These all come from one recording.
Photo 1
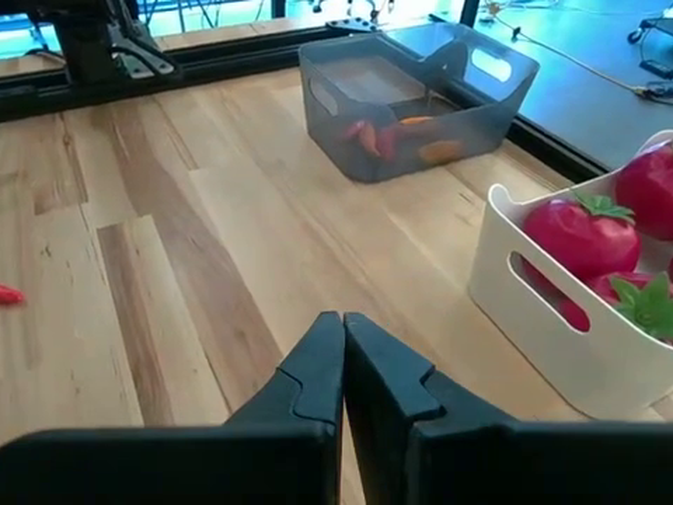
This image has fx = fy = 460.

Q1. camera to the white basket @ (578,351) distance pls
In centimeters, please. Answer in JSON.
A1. {"estimate_cm": 25}

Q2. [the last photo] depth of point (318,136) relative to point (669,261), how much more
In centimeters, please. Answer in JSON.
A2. {"estimate_cm": 12}

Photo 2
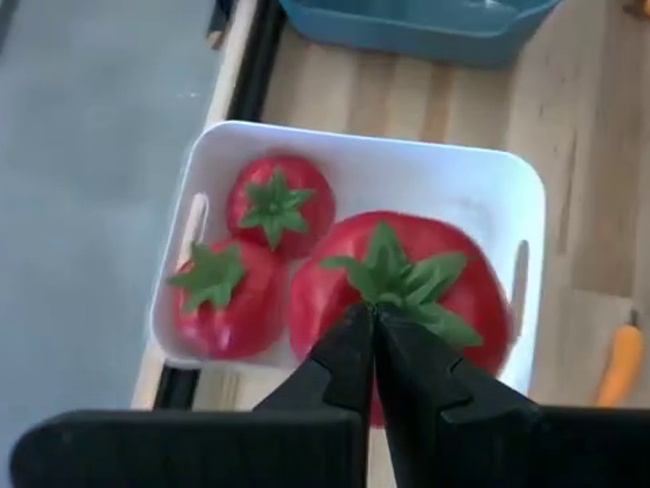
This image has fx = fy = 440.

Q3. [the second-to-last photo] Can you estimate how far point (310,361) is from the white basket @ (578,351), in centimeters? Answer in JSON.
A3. {"estimate_cm": 22}

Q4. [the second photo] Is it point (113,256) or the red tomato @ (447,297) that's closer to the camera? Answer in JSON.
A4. {"estimate": "red tomato @ (447,297)"}

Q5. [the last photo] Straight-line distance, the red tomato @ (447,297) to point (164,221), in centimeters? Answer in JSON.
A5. {"estimate_cm": 126}

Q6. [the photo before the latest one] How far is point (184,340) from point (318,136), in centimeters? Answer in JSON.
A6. {"estimate_cm": 25}

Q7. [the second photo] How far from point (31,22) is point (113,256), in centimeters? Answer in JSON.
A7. {"estimate_cm": 90}

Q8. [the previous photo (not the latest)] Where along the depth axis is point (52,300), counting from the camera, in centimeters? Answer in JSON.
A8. {"estimate_cm": 30}

